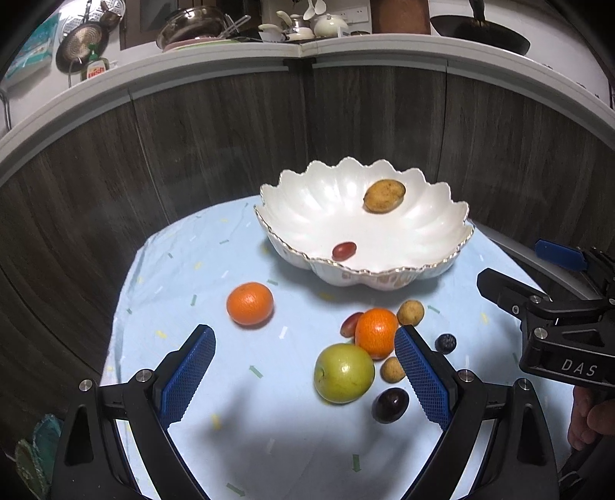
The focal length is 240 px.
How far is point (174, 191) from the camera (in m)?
0.422
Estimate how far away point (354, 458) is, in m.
0.129
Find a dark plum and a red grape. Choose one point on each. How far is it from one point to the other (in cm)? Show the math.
Dark plum: at (390, 404), depth ≈ 14.3 cm
Red grape: at (343, 250), depth ≈ 28.0 cm
Offset in the image plane ≈ 12.0 cm
Depth offset = 28.0 − 14.3 = 13.7 cm
Straight-line distance = √(offset in the image plane² + depth offset²) = √(12.0² + 13.7²) = 18.2 cm
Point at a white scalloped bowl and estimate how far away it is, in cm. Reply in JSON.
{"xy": [307, 200], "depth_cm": 37.5}
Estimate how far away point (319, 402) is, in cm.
16.9
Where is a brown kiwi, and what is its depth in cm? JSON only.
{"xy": [384, 196], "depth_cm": 34.2}
